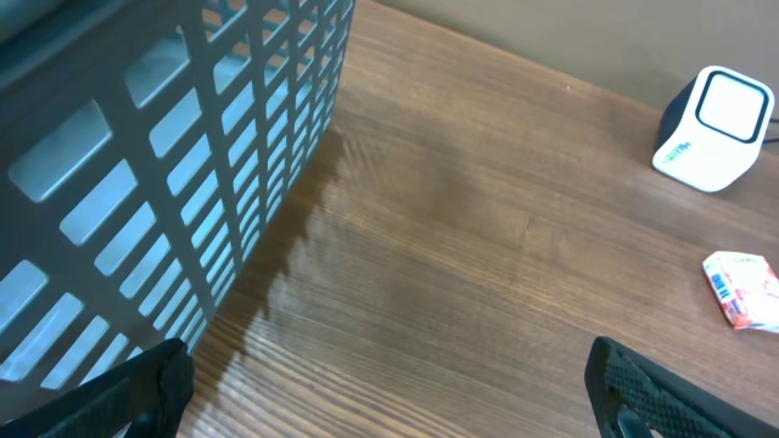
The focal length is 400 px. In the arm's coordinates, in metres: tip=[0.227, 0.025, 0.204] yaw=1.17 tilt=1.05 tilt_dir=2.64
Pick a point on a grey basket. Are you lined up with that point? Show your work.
Grey basket: pixel (168, 95)
Where the gripper would land if lowered straight down: (336, 437)
Gap right in the picture ~ -0.070 m
Gap up in the picture ~ 0.075 m
Picture right, in the arm's axes = (cos(yaw), sin(yaw)) = (cos(1.17), sin(1.17)) = (0.390, 0.921)
Picture up, in the arm's axes = (-sin(yaw), cos(yaw)) = (-0.921, 0.390)
Move = gap right * picture right + gap up * picture up = -0.070 * (0.390, 0.921) + 0.075 * (-0.921, 0.390) = (-0.096, -0.035) m
Target = tip + move = (0.227, 0.025) + (-0.096, -0.035) = (0.131, -0.010) m
Distance to move = sqrt((-0.096)**2 + (-0.035)**2) = 0.102 m
Lined up (within 0.02 m)? 0.102 >= 0.02, so no
